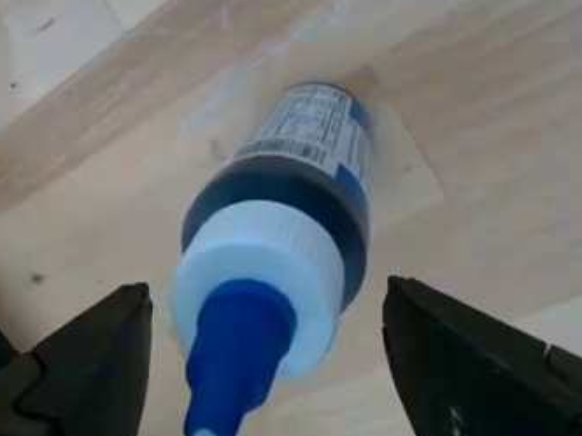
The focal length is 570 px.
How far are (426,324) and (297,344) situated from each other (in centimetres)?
2.0

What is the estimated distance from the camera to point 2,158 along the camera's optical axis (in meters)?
0.193

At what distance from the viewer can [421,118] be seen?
168 millimetres

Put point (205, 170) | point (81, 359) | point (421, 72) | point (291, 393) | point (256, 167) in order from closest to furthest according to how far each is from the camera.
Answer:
point (81, 359), point (256, 167), point (421, 72), point (205, 170), point (291, 393)

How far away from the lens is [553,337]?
7.55 inches

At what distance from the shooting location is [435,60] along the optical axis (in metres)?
0.161

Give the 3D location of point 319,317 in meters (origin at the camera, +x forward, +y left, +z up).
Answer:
(0.088, -0.004, -0.015)

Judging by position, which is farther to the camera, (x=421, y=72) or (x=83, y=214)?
(x=83, y=214)

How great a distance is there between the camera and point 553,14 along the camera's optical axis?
153mm

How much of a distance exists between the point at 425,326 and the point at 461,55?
3.72 inches

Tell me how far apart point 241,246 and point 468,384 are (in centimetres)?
3.7

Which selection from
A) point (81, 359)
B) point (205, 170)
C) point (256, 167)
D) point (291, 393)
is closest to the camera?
point (81, 359)

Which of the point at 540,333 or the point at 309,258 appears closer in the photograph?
the point at 309,258

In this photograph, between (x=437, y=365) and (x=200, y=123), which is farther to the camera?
(x=200, y=123)

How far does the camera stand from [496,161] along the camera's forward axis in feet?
0.560

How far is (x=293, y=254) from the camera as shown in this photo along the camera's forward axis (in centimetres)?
8.6

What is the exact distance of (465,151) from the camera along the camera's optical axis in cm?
17.1

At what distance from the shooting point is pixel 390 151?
17.3 cm

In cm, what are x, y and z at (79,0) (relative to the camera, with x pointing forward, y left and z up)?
(16.6, 6.5, 6.8)

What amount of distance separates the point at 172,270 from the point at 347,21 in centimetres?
10.3

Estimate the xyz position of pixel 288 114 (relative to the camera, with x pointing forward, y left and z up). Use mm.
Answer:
(143, 1, 26)

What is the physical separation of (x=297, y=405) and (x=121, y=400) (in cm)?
14.7

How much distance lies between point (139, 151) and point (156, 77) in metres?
0.026
